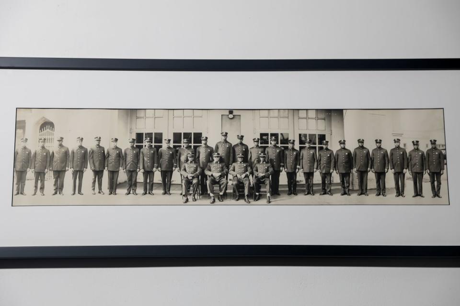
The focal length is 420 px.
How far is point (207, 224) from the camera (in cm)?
84.8
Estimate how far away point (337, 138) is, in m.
0.872
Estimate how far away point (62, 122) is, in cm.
86.3
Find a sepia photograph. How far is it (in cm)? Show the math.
Location: (230, 158)
Endpoints: (15, 158), (444, 158)
Apparent span = 444 - 15 = 429 px
Physical span ~ 88.0 cm
Distance from the camera = focal length * physical span / apparent span = 420 * 88.0 / 429 = 86.2 cm
